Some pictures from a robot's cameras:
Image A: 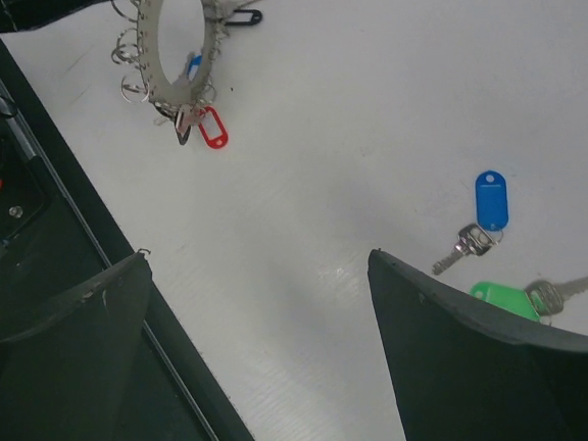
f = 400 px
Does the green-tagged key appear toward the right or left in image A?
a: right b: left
a
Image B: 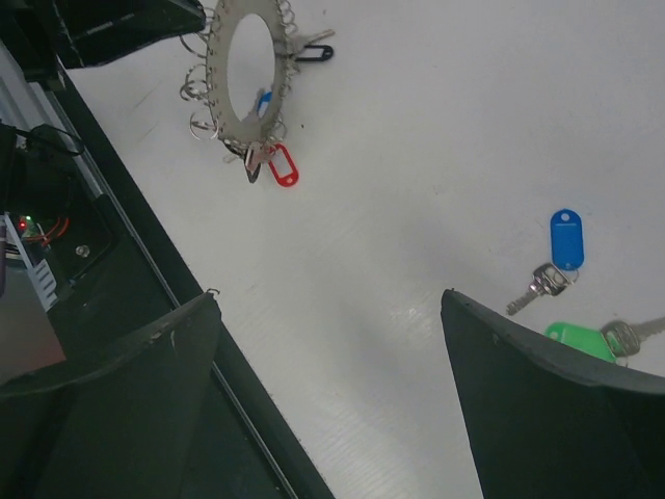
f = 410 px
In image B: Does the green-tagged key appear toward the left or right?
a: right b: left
a
